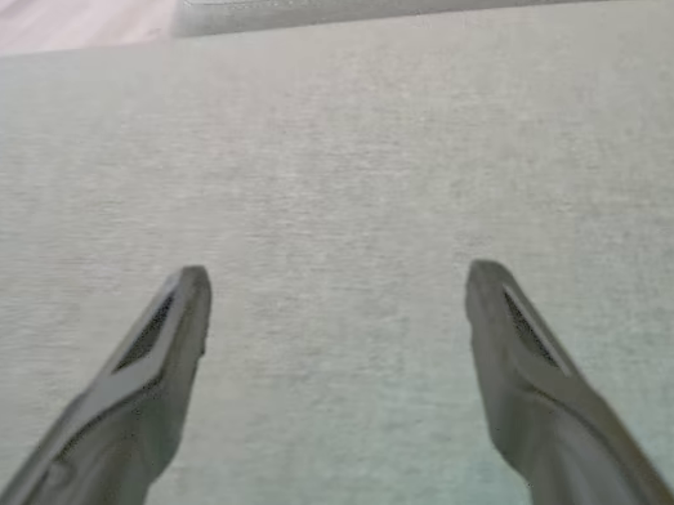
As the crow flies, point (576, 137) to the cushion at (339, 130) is 8.7 cm.
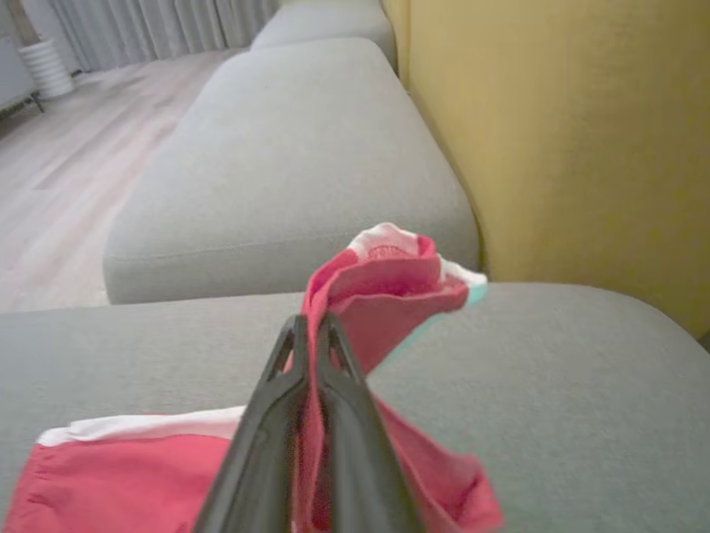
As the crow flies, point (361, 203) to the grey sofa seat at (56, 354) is 38.9 cm.
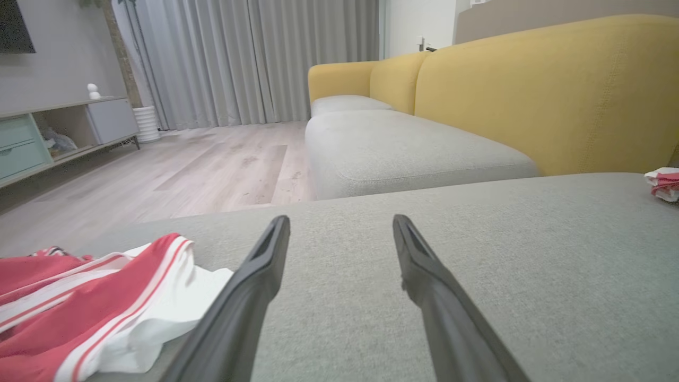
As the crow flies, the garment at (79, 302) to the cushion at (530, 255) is 40.0 cm.
